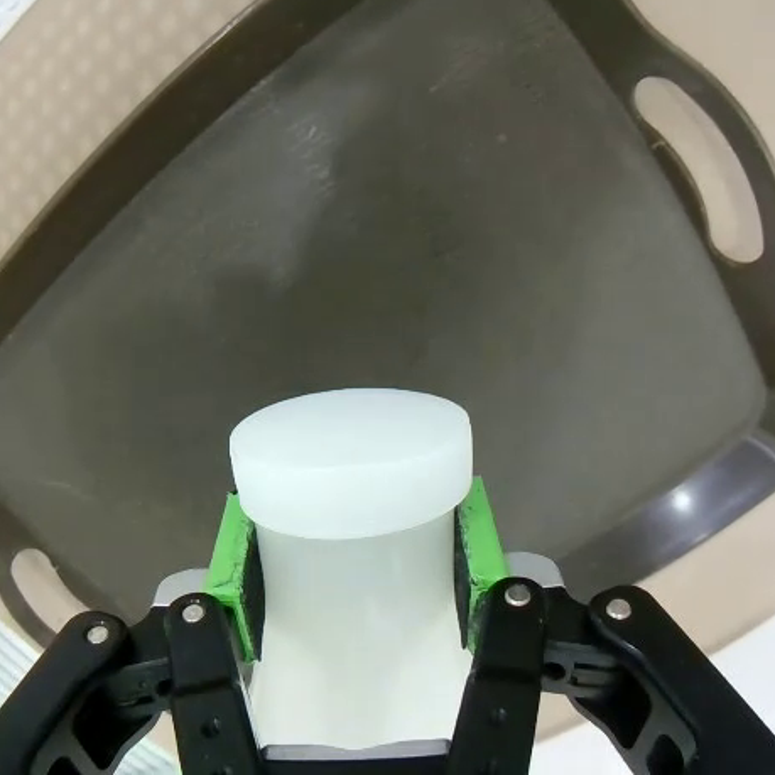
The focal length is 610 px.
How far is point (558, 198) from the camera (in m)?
0.218
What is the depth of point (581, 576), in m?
0.271
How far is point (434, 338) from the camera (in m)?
0.244
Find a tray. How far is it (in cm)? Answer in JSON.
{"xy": [402, 183], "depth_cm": 22.1}
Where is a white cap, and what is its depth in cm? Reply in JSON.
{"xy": [345, 463], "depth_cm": 10.9}
